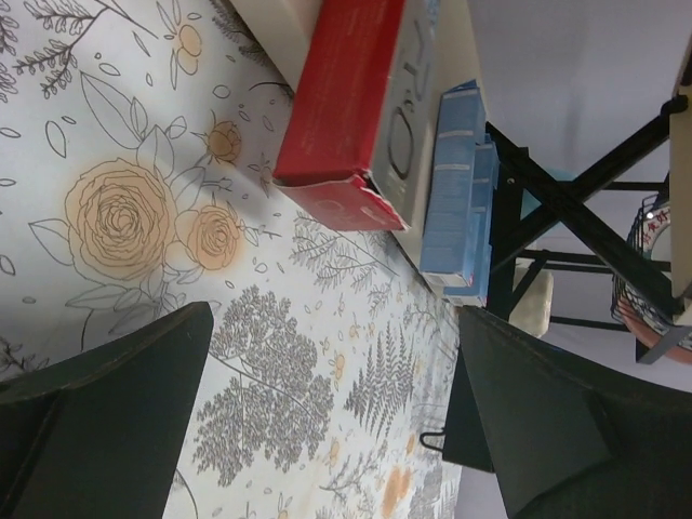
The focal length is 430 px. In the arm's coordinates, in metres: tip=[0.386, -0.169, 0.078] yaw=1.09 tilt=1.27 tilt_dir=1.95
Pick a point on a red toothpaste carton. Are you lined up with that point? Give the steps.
Red toothpaste carton: pixel (349, 164)
Going straight down, the gripper lands at: (210, 302)
Gap right in the picture ~ -0.005 m, after correcting for the viewing angle (in raw pixels, the point is right of the landing spot)
Gap up in the picture ~ 0.050 m
Picture right, in the arm's axes = (cos(yaw), sin(yaw)) = (cos(1.09), sin(1.09)) = (0.462, 0.887)
Picture up, in the arm's axes = (-sin(yaw), cos(yaw)) = (-0.887, 0.462)
Move = gap right * picture right + gap up * picture up = -0.005 * (0.462, 0.887) + 0.050 * (-0.887, 0.462) = (-0.047, 0.019) m
Goal = tip + move = (0.386, -0.169) + (-0.047, 0.019) = (0.339, -0.150) m
Distance to move = sqrt((-0.047)**2 + 0.019**2) = 0.051 m
Lined up (within 0.02 m)? 0.051 >= 0.02, so no
